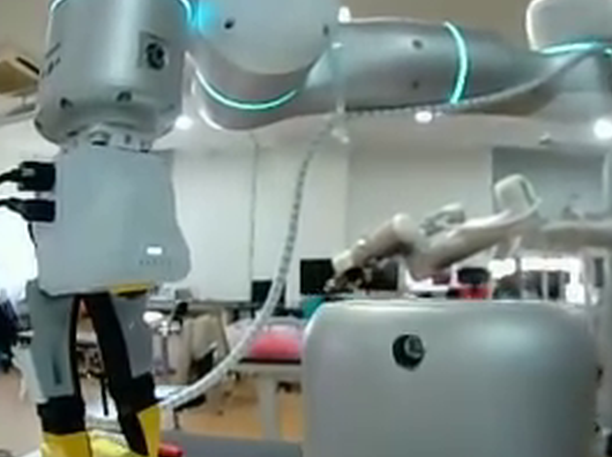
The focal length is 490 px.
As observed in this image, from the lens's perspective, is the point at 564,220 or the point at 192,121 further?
the point at 192,121

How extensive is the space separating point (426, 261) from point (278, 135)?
12.693 feet

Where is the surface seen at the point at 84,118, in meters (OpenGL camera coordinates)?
(-0.130, 0.062, -0.255)

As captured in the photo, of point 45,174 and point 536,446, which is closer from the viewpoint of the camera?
point 536,446

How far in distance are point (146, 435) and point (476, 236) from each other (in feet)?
4.048

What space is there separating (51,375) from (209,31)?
23.0 cm

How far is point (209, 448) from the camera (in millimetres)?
551

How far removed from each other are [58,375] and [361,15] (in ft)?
10.096

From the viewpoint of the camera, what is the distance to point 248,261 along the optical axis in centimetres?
513.9

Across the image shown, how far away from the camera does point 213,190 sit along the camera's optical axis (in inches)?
207.32

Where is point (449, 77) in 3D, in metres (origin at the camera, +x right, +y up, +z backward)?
(0.126, 0.143, -0.428)

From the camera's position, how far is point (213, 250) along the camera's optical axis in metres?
5.196

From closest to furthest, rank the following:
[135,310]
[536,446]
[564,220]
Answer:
[536,446] < [135,310] < [564,220]

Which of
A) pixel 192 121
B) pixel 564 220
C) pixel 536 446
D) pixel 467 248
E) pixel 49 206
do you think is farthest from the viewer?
pixel 192 121

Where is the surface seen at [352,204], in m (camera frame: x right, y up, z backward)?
(0.477, 0.251, -5.099)

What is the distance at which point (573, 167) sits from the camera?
454.5 centimetres

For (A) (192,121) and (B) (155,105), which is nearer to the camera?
(B) (155,105)

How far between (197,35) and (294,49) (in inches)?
2.70

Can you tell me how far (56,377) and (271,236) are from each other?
4902 mm

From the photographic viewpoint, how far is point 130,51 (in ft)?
0.825

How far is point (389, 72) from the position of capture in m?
0.425

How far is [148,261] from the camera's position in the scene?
261 mm

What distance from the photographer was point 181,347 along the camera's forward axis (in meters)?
3.721
